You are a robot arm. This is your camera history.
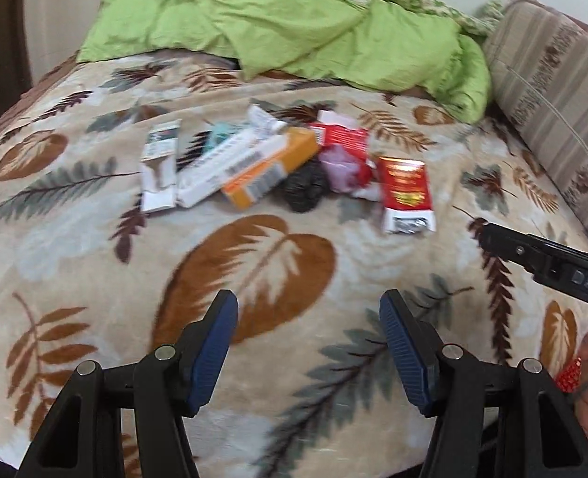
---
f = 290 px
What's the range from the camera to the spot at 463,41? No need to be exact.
23 inches
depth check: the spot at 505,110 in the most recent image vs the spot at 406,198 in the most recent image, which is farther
The spot at 505,110 in the most recent image
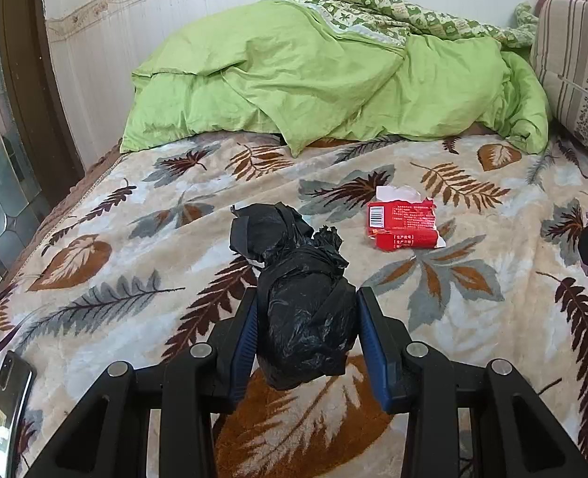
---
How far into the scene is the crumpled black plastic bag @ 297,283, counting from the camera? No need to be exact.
4 inches
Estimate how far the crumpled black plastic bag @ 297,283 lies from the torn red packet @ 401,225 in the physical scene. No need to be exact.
10 inches
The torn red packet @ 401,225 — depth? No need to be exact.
13 inches
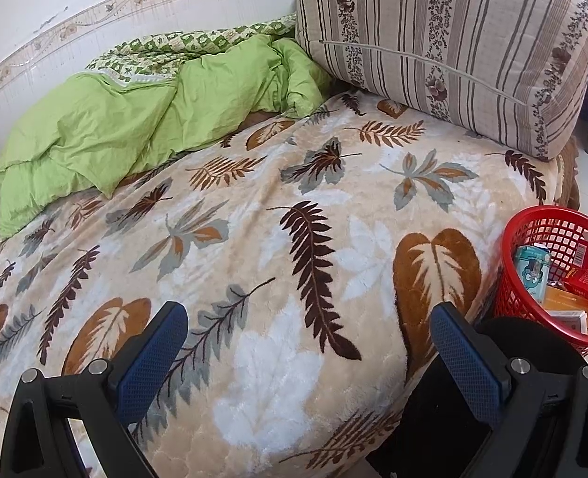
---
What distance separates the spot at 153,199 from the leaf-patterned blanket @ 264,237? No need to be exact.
12 inches
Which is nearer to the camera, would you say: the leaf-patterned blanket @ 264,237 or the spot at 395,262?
The spot at 395,262
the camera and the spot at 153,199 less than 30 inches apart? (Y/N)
Y
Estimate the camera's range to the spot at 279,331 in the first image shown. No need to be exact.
8 inches
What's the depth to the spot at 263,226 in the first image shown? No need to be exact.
10 inches
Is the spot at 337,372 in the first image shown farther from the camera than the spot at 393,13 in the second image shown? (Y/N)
N
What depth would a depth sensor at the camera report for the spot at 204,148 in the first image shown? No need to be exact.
12 inches
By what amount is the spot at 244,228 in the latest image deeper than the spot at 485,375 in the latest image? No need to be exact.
12 inches
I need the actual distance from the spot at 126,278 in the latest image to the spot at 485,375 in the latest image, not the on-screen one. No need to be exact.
16 inches
